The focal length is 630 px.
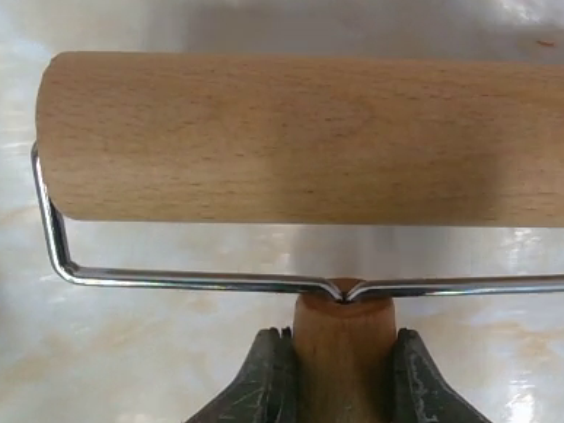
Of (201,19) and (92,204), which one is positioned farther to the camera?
(201,19)

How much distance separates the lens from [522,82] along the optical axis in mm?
106

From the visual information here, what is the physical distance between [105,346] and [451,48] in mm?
126

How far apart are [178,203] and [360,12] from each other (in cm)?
5.9

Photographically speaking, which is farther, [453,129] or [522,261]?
[522,261]

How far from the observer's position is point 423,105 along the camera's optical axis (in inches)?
4.11

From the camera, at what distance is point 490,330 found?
6.44 inches

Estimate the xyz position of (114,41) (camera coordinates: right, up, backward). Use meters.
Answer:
(-0.037, 0.038, -0.150)

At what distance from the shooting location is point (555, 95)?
0.339 feet

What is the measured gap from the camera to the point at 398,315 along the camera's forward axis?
16.7 cm

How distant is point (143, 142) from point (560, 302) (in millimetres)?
112

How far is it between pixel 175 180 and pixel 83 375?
109 mm

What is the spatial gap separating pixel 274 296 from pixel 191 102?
76 millimetres

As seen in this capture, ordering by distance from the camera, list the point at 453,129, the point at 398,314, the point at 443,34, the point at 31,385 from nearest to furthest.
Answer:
the point at 453,129 → the point at 443,34 → the point at 398,314 → the point at 31,385

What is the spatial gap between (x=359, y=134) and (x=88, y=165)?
1.78 inches

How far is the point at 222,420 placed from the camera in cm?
9.1

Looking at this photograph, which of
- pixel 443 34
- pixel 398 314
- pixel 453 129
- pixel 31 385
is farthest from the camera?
pixel 31 385

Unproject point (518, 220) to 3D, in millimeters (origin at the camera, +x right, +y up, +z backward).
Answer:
(43, -2, -110)

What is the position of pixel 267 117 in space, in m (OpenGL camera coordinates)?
(-0.002, 0.015, -0.106)

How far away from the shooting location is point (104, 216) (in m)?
0.12

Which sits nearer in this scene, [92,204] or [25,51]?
[92,204]

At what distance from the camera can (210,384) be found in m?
0.19

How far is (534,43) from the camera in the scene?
0.434 feet
